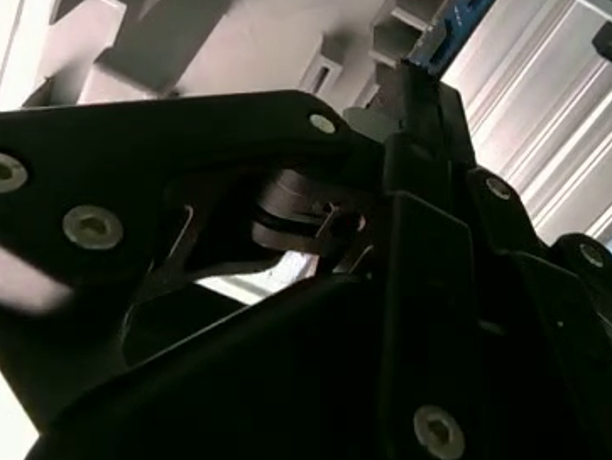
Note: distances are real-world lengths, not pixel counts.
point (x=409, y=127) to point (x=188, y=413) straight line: 8.3 centimeters
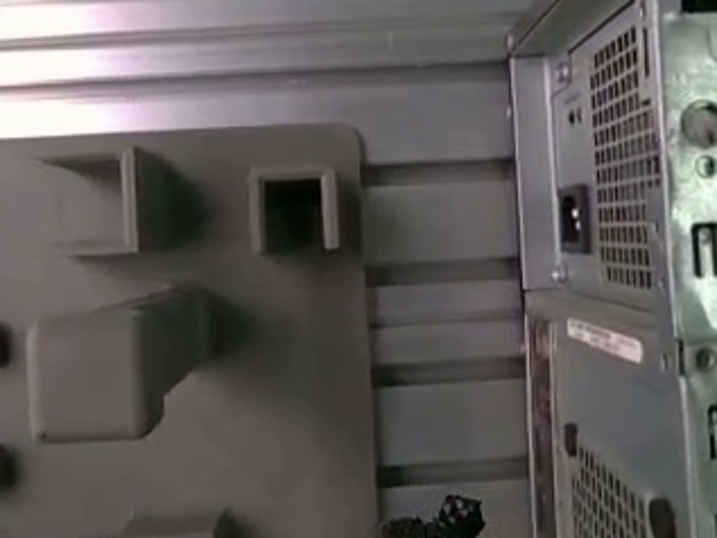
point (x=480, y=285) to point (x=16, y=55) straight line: 20.5 centimeters
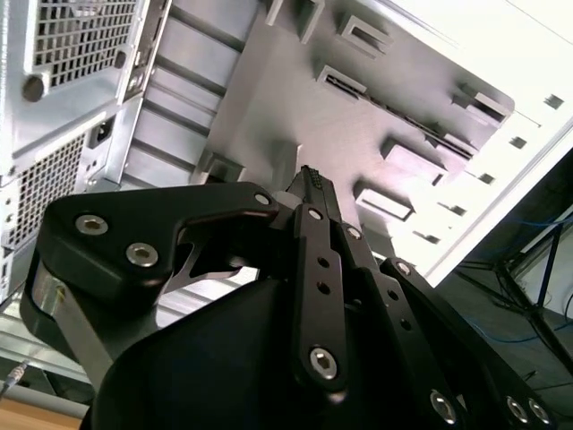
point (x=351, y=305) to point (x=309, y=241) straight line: 2.1 centimeters
